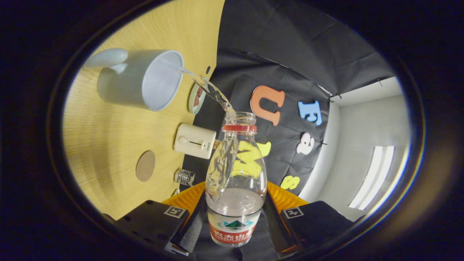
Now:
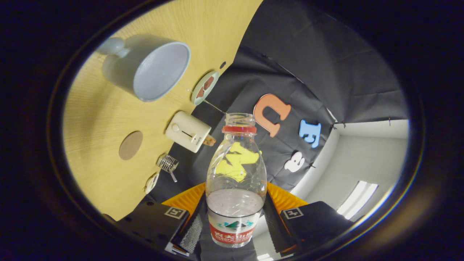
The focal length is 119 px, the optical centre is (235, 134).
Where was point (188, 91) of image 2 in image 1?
[184, 102]
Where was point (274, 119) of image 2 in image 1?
[272, 108]
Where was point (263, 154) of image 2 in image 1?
[272, 144]
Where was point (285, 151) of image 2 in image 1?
[293, 136]
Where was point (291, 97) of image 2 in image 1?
[281, 83]
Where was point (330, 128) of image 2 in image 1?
[328, 103]
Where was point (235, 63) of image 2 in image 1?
[220, 66]
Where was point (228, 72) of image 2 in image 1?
[216, 75]
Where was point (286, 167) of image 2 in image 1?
[299, 151]
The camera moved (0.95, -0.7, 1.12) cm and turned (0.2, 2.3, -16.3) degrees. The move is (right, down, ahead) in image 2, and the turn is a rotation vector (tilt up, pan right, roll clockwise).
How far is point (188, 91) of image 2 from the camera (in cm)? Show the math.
Same point in image 1: (184, 102)
Lens distortion: too large to triangulate
Depth ≈ 39.8 cm
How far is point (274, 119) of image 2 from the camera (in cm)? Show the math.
Same point in image 1: (272, 108)
Lens distortion: too large to triangulate
Depth ≈ 92.2 cm
